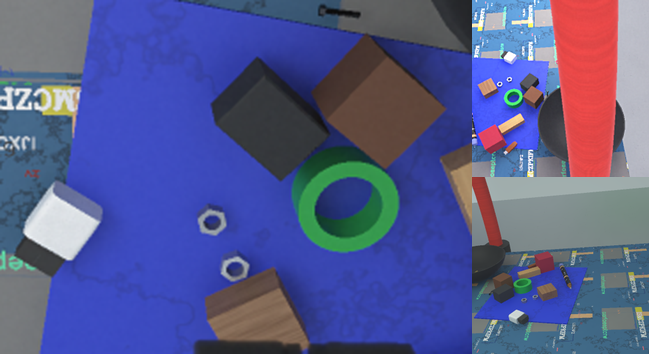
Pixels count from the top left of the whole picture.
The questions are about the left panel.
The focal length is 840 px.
3D dist the bolt at pixel <337, 11> to the cube at pixel <377, 101>:
4.8cm
the block at pixel <269, 119> depth from viewpoint:
36.6cm
distance from camera to the bolt at pixel <337, 11>:
37.8cm
closer: point <165, 222> or the cube at pixel <377, 101>:
the cube at pixel <377, 101>
